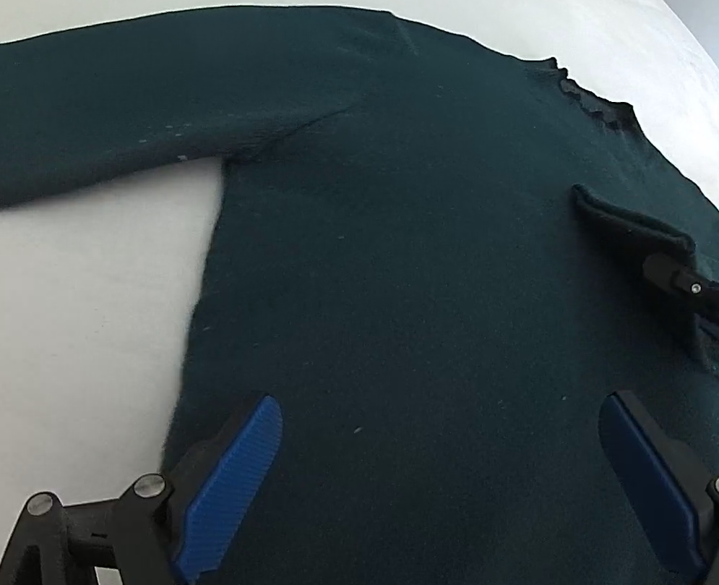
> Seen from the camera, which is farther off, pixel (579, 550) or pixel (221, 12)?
pixel (221, 12)
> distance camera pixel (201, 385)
5.8 inches
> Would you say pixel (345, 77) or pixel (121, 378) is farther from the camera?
pixel (345, 77)
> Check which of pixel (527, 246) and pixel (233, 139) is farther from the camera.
pixel (527, 246)
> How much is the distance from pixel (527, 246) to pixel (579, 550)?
6.1 inches
